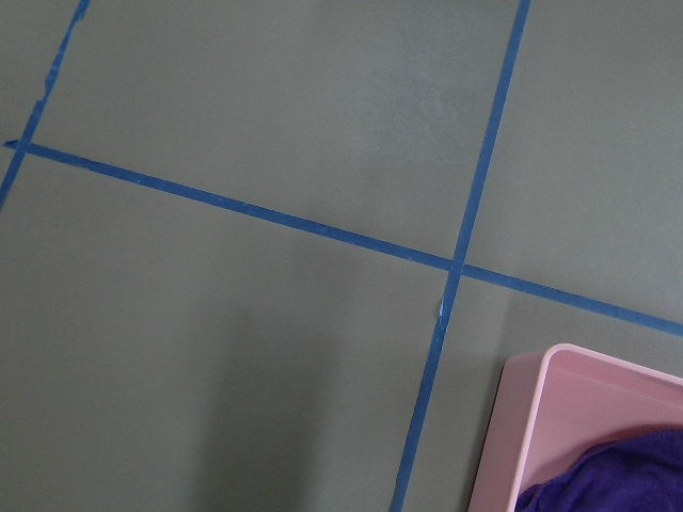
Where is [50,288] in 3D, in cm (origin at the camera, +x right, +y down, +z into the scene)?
(-24.9, 2.9, 42.0)

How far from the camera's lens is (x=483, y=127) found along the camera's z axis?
1.445 ft

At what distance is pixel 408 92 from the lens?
1.467ft

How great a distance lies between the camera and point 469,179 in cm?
43.2

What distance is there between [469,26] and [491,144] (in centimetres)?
11.7

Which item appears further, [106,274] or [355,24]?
[355,24]

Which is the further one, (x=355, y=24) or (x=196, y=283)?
(x=355, y=24)

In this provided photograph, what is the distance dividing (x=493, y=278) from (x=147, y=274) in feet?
0.96

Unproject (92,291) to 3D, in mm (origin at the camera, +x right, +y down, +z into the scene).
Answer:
(-213, 32, 419)

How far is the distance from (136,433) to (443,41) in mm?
433

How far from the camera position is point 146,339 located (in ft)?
1.35

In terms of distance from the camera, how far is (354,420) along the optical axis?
0.40 meters

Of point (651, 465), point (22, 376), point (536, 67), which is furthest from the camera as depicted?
point (536, 67)

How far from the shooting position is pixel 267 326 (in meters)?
0.41

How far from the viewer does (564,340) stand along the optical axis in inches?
16.08

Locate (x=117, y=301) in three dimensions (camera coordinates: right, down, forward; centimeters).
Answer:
(-19.0, 4.0, 41.7)

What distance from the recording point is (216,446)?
1.298 ft

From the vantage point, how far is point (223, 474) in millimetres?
392

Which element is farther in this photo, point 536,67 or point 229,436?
point 536,67

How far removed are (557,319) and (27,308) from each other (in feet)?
1.46

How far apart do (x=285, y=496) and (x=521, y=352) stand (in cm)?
22.3

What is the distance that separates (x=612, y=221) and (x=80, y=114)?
18.92 inches

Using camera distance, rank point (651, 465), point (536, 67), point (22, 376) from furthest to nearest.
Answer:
point (536, 67) → point (22, 376) → point (651, 465)
